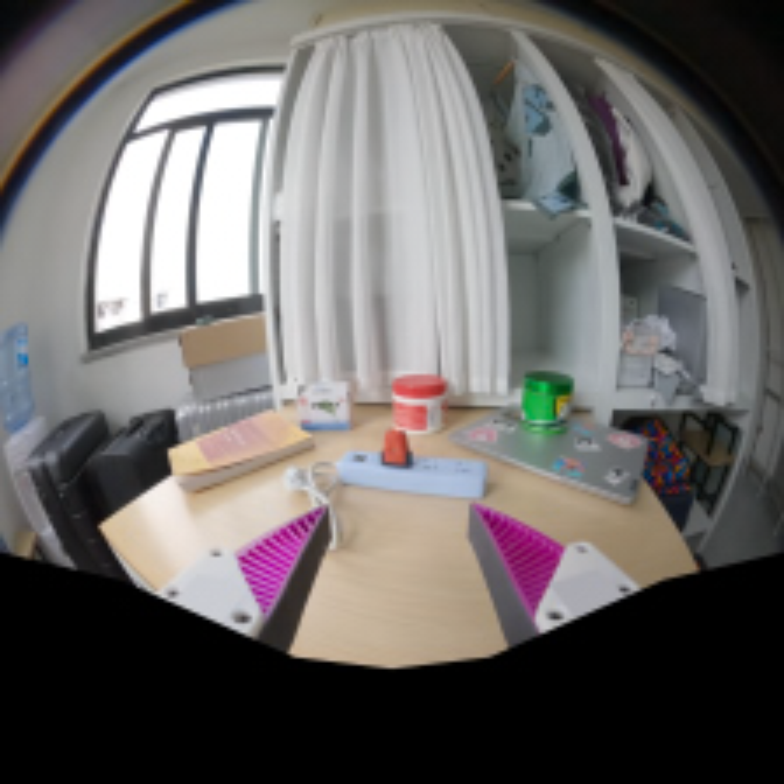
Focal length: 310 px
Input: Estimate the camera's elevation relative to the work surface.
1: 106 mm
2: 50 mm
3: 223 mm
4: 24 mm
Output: 3
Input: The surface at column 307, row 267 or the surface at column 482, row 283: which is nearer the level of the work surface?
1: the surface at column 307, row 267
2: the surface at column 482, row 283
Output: 2
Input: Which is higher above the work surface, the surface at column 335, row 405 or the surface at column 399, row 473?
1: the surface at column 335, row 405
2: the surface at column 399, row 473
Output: 1
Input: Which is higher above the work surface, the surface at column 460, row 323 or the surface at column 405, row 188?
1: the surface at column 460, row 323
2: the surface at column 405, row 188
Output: 2
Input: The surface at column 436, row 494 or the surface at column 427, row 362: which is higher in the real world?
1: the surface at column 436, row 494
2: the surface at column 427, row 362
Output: 2
